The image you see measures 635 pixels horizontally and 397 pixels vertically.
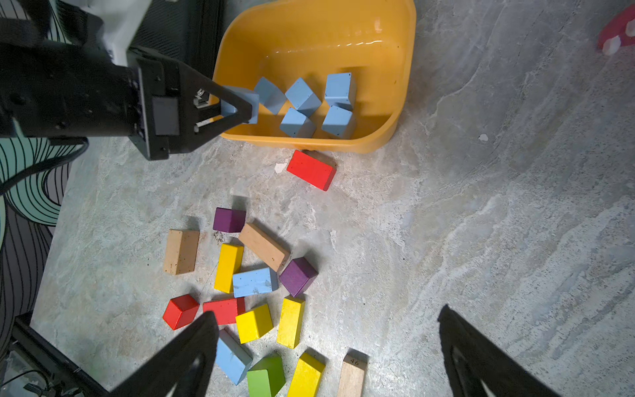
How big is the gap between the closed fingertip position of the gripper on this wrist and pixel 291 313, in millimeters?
198

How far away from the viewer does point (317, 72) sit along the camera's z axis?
1.038 feet

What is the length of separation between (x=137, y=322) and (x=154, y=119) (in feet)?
1.219

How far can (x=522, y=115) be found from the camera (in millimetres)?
231

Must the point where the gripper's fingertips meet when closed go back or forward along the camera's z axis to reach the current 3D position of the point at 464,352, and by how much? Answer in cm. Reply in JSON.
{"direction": "back", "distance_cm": 1.7}

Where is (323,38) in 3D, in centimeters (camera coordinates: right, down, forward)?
(0.1, -20.1, 30.7)

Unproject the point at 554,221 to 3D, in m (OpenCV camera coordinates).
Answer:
(0.219, 0.023, 0.211)

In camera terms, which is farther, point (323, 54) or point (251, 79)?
point (251, 79)

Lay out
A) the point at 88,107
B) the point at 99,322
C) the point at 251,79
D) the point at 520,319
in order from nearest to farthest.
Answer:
the point at 88,107 < the point at 520,319 < the point at 251,79 < the point at 99,322

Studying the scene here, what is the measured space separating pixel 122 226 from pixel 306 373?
1.346ft

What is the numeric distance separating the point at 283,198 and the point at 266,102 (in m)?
0.125

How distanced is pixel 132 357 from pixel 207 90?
16.80 inches

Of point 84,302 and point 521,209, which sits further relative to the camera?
point 84,302

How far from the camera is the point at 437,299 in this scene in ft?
0.766

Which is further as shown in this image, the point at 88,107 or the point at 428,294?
the point at 428,294

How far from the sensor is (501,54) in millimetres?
246

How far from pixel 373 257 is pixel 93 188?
1.880 feet

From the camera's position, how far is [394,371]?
0.779 feet

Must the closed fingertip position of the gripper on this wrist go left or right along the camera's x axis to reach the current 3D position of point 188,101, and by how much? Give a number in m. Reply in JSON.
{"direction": "left", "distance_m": 0.106}

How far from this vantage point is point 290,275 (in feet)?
0.852

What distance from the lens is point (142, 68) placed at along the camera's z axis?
14.5 cm

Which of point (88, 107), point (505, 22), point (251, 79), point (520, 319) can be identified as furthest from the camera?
point (251, 79)

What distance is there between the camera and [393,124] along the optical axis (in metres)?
0.216

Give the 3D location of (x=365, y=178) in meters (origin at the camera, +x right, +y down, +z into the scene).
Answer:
(0.053, -0.020, 0.275)

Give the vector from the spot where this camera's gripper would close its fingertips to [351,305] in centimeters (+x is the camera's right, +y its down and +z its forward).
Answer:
(3.3, 6.9, 16.6)

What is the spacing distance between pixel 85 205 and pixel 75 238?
0.210ft

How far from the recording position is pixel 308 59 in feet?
1.063
